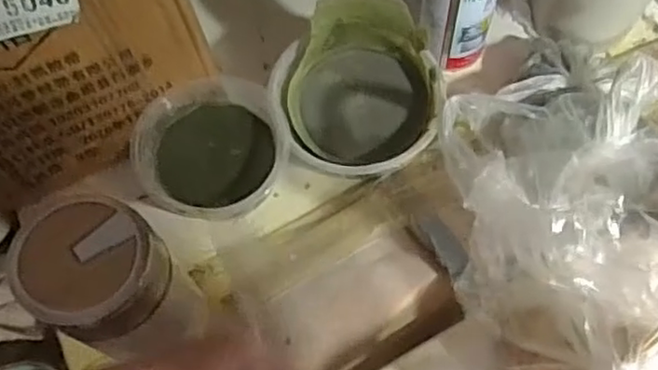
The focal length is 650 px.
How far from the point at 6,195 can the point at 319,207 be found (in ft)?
0.793

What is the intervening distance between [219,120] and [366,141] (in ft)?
0.386

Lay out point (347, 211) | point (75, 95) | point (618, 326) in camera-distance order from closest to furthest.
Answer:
point (618, 326)
point (75, 95)
point (347, 211)

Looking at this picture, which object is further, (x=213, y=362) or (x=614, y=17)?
(x=614, y=17)

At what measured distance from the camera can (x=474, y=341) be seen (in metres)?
0.475

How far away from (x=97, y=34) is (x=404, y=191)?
0.811ft

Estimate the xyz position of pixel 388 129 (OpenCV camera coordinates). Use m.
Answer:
(0.048, -0.045, 0.523)

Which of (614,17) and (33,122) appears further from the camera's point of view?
(614,17)

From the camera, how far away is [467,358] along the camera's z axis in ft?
1.547

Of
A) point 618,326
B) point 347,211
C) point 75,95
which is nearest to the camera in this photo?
point 618,326

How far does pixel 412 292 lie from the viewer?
48.5 cm

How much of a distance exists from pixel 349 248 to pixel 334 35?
17.3 cm

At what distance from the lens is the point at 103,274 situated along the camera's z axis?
315mm

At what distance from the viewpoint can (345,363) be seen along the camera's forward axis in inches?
19.27

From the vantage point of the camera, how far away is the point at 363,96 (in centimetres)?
53.1

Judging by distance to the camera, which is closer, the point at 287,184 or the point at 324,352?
the point at 324,352

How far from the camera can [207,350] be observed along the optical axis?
0.484 meters

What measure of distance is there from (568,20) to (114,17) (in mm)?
368

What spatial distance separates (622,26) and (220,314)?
1.348 ft

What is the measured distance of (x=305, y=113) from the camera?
52.8 cm

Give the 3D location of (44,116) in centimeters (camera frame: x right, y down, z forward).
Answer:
(-19.7, -4.7, 47.3)

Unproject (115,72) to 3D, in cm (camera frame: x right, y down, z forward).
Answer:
(-14.8, -7.8, 47.1)

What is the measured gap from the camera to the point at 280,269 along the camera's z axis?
0.508 meters
